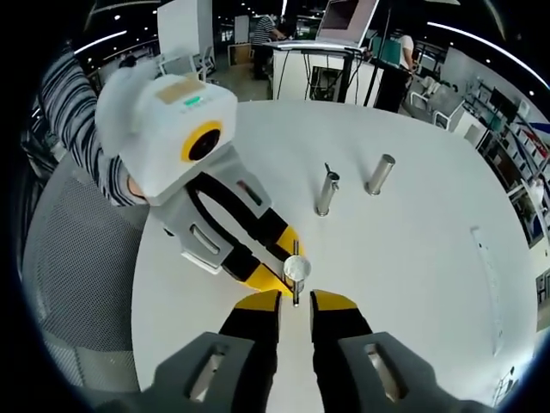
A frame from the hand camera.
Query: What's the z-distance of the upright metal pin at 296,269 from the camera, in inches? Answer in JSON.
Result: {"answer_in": 4.8}
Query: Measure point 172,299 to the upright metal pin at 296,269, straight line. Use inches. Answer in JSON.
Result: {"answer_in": 5.9}
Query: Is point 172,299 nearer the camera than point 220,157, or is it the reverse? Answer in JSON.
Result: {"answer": "point 220,157"}
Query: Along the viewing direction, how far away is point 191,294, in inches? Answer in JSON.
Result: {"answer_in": 6.4}
